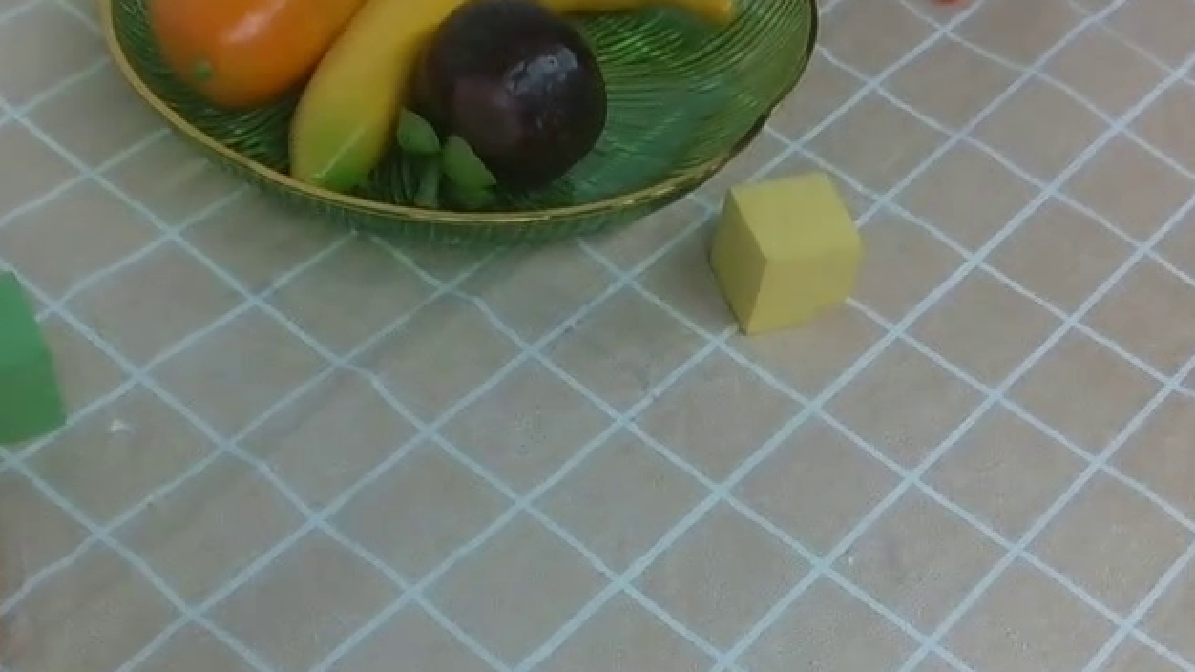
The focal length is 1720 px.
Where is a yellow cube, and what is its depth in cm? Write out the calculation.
Position in the image: (783, 249)
Edges: (757, 182), (813, 318)
Size in the image = √((813 - 757)² + (318 - 182)²) = 147 px
Real size ≈ 4.9 cm
Distance from the camera = focal length · real size / size in the image = 1720 · 4.9 / 147 = 57.3 cm
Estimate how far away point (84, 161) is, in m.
0.610
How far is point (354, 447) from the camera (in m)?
0.543
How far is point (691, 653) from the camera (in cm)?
50.7
